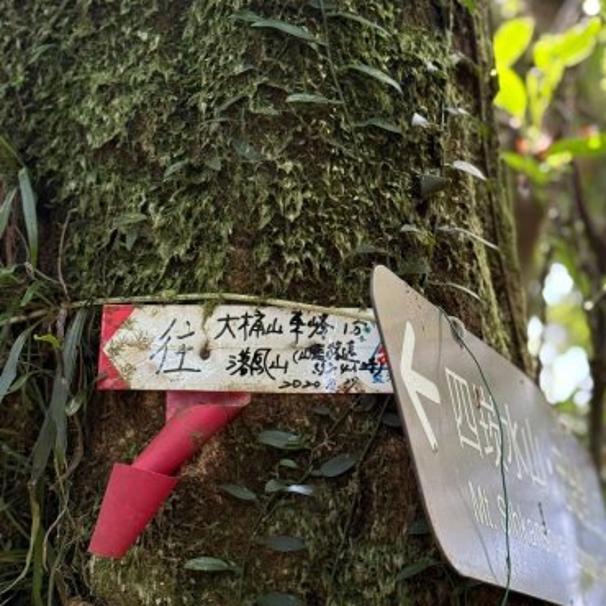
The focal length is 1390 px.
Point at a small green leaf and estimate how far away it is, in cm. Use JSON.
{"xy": [28, 213], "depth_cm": 80.4}
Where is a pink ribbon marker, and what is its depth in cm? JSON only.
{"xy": [159, 467], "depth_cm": 74.4}
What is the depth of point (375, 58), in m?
0.831
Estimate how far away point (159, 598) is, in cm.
74.3
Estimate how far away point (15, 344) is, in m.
0.769
